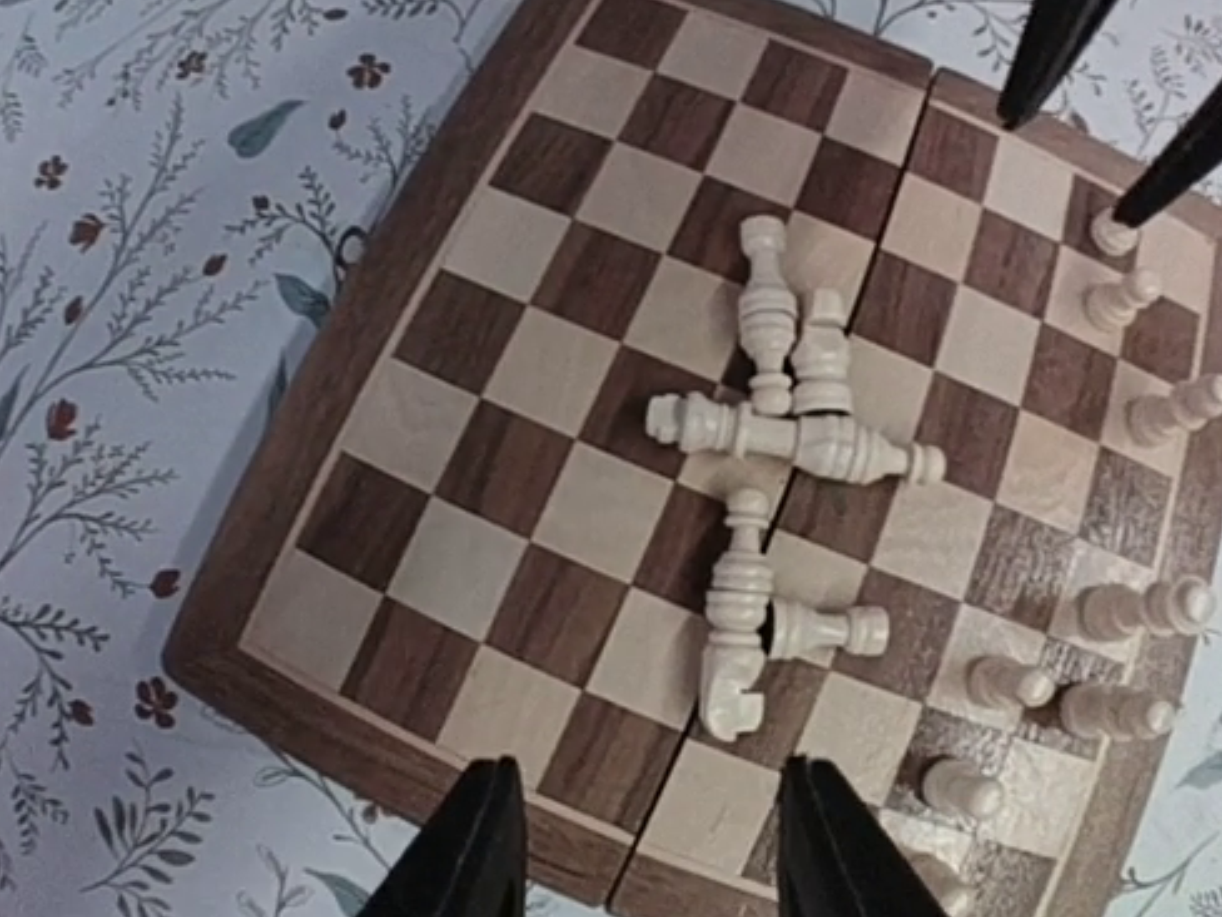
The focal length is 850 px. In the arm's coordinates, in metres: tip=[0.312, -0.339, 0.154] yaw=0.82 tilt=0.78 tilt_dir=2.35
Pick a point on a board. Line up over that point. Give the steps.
Board: at (459, 564)
Where the gripper would land: (632, 715)
Error right in the image ≈ -0.046 m
Error up in the image ≈ 0.039 m
Image right, in the arm's axes = (cos(yaw), sin(yaw)) = (cos(0.82), sin(0.82)) = (0.682, 0.731)
Image up, in the arm's axes = (-sin(yaw), cos(yaw)) = (-0.731, 0.682)
Move = error right × image right + error up × image up = -0.046 × (0.682, 0.731) + 0.039 × (-0.731, 0.682) = (-0.060, -0.007) m
Target = tip + move = (0.312, -0.339) + (-0.060, -0.007) = (0.252, -0.346) m
Length of the move = √((-0.060)² + (-0.007)²) = 0.060 m
Lined up to begin with (within 0.02 m)? 0.060 ≥ 0.02, so no
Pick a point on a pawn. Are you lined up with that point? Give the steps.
Pawn: at (1115, 306)
Where the gripper would land: (632, 715)
Error right in the image ≈ 0.151 m
Error up in the image ≈ 0.114 m
Image right, in the arm's axes = (cos(yaw), sin(yaw)) = (cos(0.82), sin(0.82)) = (0.682, 0.731)
Image up, in the arm's axes = (-sin(yaw), cos(yaw)) = (-0.731, 0.682)
Move = error right × image right + error up × image up = 0.151 × (0.682, 0.731) + 0.114 × (-0.731, 0.682) = (0.020, 0.188) m
Target = tip + move = (0.312, -0.339) + (0.020, 0.188) = (0.332, -0.151) m
Length of the move = √(0.020² + 0.188²) = 0.189 m
Lined up (within 0.02 m)? 0.189 ≥ 0.02, so no
